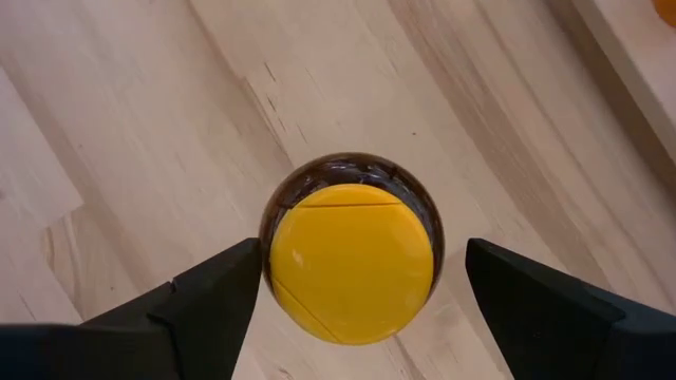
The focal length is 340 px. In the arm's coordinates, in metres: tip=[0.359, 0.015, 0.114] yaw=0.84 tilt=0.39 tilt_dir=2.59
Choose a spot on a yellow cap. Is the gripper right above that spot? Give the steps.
Yellow cap: pixel (351, 252)
Spot straight below the gripper: (367, 250)
Gap right in the picture: about -0.005 m
Gap up in the picture: about 0.002 m
Picture right, in the arm's axes = (cos(yaw), sin(yaw)) = (cos(0.84), sin(0.84)) = (0.667, 0.745)
Picture up, in the arm's axes = (-sin(yaw), cos(yaw)) = (-0.745, 0.667)
Move = gap right * picture right + gap up * picture up = -0.005 * (0.667, 0.745) + 0.002 * (-0.745, 0.667) = (-0.005, -0.002) m
Target = tip + move = (0.359, 0.015) + (-0.005, -0.002) = (0.354, 0.013) m
Length of the move = sqrt((-0.005)^2 + (-0.002)^2) = 0.005 m
Lined up (within 0.02 m)? 0.005 < 0.02, so yes
